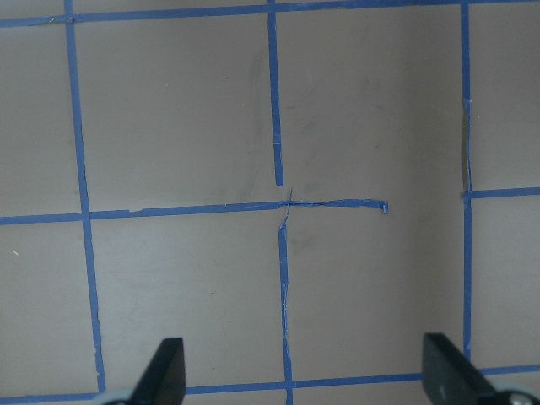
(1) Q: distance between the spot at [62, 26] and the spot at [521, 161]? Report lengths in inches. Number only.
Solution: 23.3
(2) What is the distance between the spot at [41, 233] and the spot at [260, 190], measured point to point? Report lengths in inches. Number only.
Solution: 11.0
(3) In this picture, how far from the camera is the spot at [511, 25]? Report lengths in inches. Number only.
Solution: 18.8
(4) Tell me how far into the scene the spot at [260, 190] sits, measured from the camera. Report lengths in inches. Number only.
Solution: 19.4
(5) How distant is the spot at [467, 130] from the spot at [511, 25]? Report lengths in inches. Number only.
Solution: 5.4
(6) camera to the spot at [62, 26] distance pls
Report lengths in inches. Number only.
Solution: 18.4
